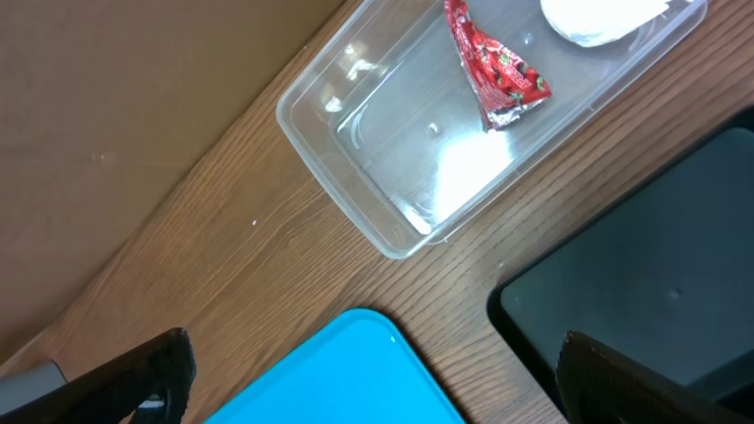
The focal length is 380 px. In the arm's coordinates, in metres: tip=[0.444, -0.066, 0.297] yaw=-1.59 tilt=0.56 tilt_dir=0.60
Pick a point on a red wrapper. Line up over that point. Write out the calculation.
Red wrapper: at (511, 88)
Going straight down, the gripper lands at: (479, 251)
Error right in the image ≈ 0.032 m
Error up in the image ≈ 0.152 m
Image right, in the arm's axes = (cos(yaw), sin(yaw)) = (cos(-1.59), sin(-1.59)) = (-0.019, -1.000)
Image up, in the arm's axes = (-sin(yaw), cos(yaw)) = (1.000, -0.019)
Move = error right × image right + error up × image up = 0.032 × (-0.019, -1.000) + 0.152 × (1.000, -0.019) = (0.151, -0.035) m
Target = tip + move = (0.444, -0.066) + (0.151, -0.035) = (0.595, -0.101) m
Distance to move = √(0.151² + (-0.035)²) = 0.155 m
Lined up already (within 0.02 m)? 0.155 ≥ 0.02, so no
